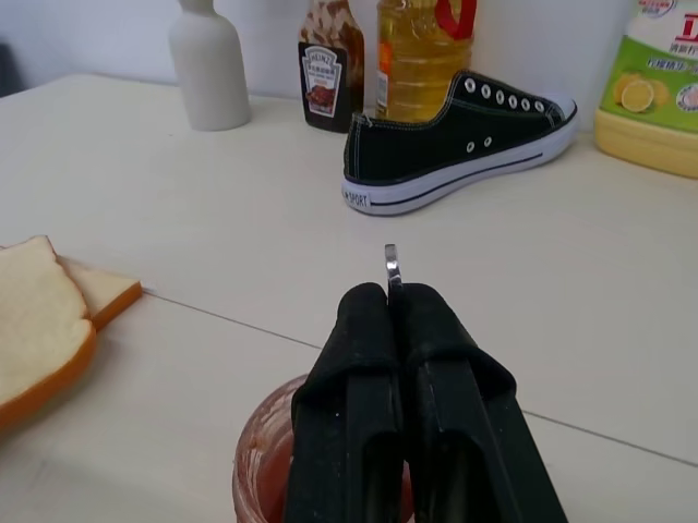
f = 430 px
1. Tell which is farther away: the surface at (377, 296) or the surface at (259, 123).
The surface at (259, 123).
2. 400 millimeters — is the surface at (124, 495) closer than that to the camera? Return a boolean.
True
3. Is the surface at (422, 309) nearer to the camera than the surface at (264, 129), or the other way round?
The surface at (422, 309).
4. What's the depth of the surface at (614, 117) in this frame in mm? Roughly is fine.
~408 millimeters.
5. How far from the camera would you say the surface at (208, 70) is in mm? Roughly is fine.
~473 millimeters.
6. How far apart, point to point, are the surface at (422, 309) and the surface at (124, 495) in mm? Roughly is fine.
~177 millimeters.
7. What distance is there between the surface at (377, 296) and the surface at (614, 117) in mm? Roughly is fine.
~436 millimeters.
